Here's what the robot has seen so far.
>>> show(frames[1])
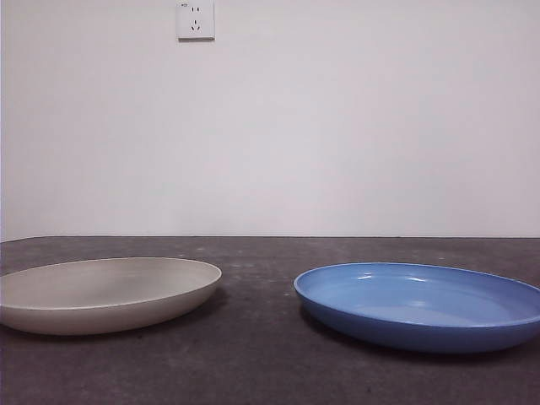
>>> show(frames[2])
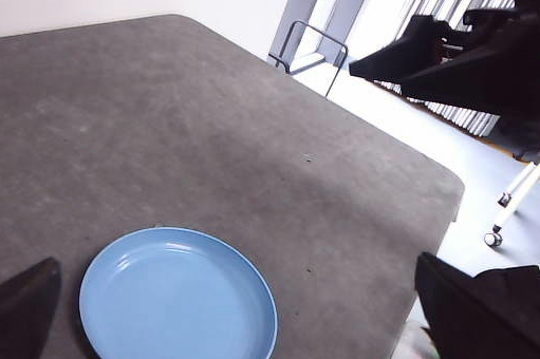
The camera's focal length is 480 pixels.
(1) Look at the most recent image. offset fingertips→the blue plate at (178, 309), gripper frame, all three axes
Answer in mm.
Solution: 65 left, then 253 down, then 301 forward
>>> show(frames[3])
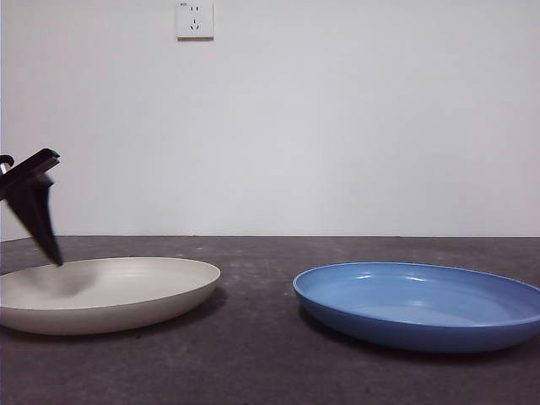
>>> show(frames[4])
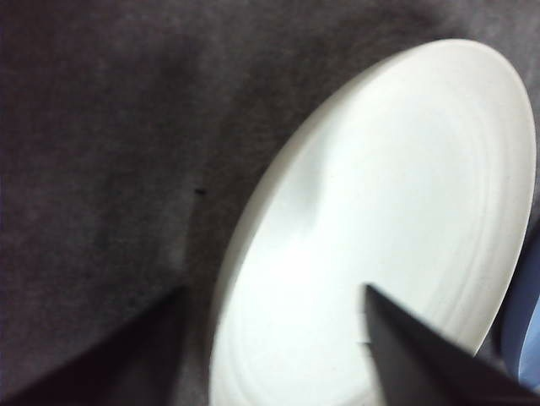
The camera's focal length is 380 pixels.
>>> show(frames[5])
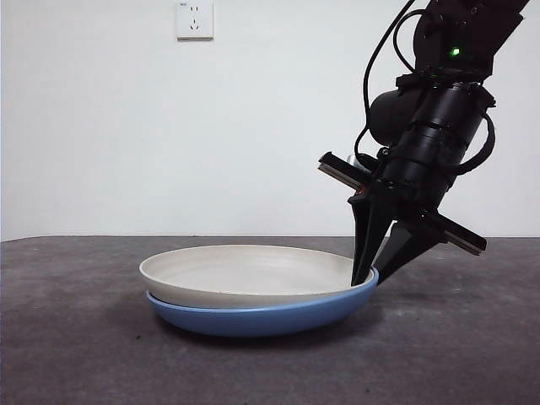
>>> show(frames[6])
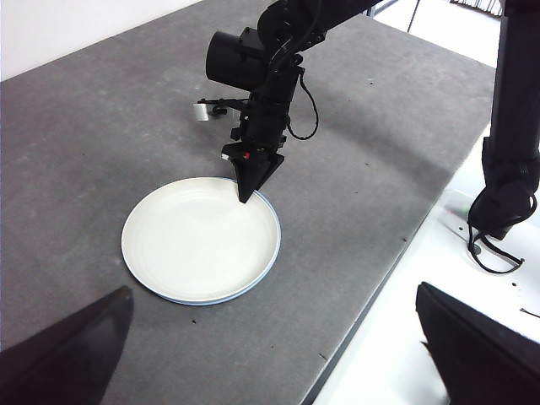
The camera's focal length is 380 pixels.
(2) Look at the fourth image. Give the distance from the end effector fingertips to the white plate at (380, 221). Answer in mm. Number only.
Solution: 74
